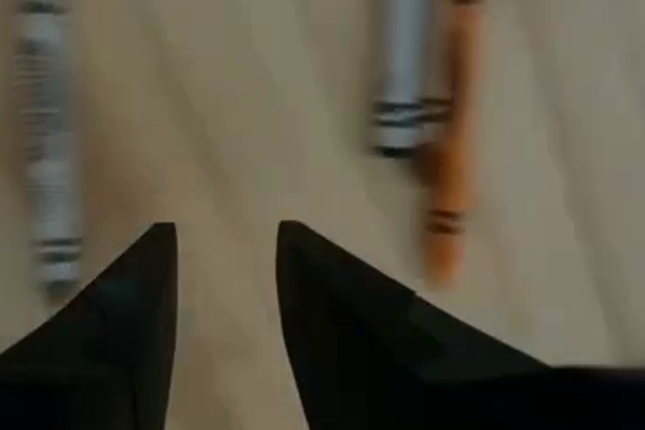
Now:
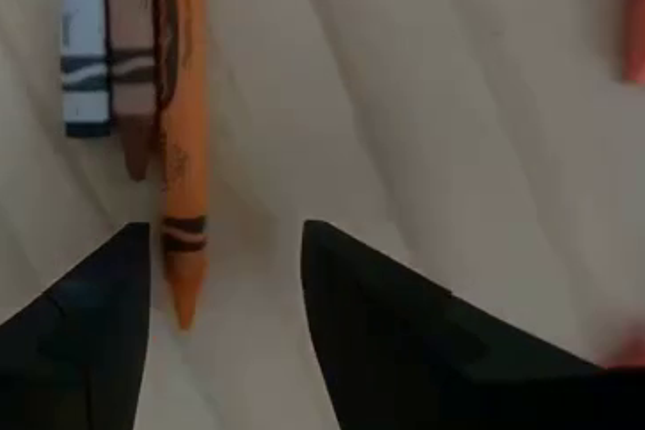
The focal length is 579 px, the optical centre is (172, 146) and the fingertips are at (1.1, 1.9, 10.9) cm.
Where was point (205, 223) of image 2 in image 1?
[465, 215]
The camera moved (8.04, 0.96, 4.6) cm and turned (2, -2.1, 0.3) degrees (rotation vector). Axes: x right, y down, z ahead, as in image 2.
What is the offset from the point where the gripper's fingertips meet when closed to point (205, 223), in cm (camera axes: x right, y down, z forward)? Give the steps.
Match in image 1: (465, 215)
Lens distortion: small
Corrected for the turn = (465, 215) rotated by (-2, 2.1, -0.3) degrees = (494, 236)
Disparity in x = 494 − 205 = 289 px
Pixels from centre = 494 − 172 = 322 px
Depth = (focal length × move right − pixels from centre × move ahead) / disparity = (579 × 8.04 − 322 × 4.6) / 289 = (4655.16 − 1481.2) / 289 = 3173.96 / 289 = 11.0 cm
Right of the camera = (x − centre x) × depth / focal length = (205 − 172) × 11.0 / 579 = 0.6 cm
Down from the camera = (y − centre y) × depth / focal length = (223 − 146) × 11.0 / 579 = 1.5 cm
Offset = (right, down, depth) − fingertips = (0.6, 1.5, 11.0) − (1.1, 1.9, 10.9) = (-0.5, -0.4, 0.1) cm
Is that point where the fingertips would close? yes
